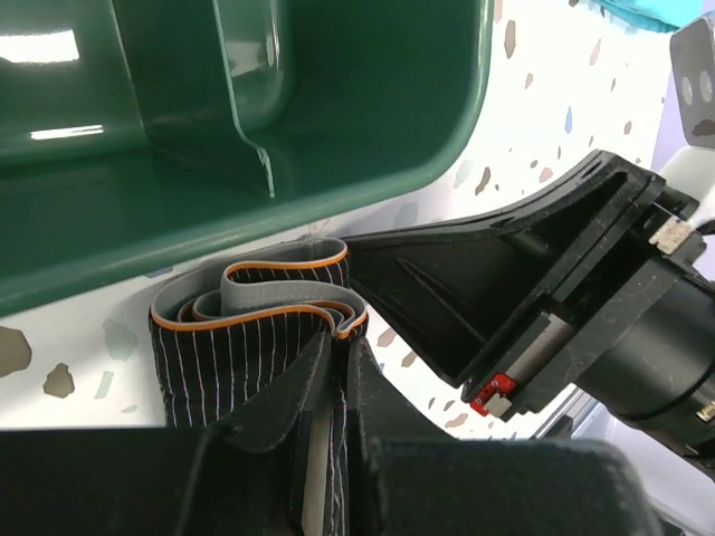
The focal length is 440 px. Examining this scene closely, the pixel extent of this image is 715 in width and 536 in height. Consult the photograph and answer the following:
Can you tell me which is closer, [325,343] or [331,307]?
[325,343]

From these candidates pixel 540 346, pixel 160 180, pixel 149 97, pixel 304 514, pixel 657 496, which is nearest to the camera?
pixel 304 514

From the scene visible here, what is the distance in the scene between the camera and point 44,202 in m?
0.090

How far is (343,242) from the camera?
0.179 m

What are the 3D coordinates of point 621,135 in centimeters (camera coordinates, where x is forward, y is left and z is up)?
(39.8, -23.7, 12.6)

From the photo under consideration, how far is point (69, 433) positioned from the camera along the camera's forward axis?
0.108 ft

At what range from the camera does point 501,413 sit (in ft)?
0.513

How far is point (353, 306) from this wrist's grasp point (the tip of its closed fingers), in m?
0.015

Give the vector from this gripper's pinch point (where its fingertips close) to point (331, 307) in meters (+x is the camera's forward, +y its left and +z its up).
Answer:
(0.006, 0.004, 0.012)

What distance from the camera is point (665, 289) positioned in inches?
5.02

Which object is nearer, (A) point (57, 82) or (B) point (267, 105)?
(A) point (57, 82)

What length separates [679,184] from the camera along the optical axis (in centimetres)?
14.9

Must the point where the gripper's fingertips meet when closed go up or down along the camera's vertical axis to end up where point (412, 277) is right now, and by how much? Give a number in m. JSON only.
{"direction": "up", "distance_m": 0.022}

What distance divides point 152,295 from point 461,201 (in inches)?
7.05

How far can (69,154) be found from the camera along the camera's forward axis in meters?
0.125

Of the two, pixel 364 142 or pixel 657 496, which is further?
pixel 657 496

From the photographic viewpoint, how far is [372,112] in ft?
0.430

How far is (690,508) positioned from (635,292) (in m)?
0.743

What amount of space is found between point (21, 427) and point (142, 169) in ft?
0.320

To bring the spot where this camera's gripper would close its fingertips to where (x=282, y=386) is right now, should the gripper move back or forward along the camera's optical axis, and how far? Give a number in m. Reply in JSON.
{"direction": "back", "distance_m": 0.053}

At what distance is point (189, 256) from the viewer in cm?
7.4

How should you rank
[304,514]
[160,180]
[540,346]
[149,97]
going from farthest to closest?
1. [540,346]
2. [149,97]
3. [160,180]
4. [304,514]

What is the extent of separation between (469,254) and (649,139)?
1.326ft

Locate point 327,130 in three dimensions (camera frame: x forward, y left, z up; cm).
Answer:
(14.2, 1.2, 4.6)

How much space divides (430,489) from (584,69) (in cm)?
36.4

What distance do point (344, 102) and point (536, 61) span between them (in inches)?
7.54

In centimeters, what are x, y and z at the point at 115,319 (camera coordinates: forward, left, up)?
(14.9, 8.6, -1.7)
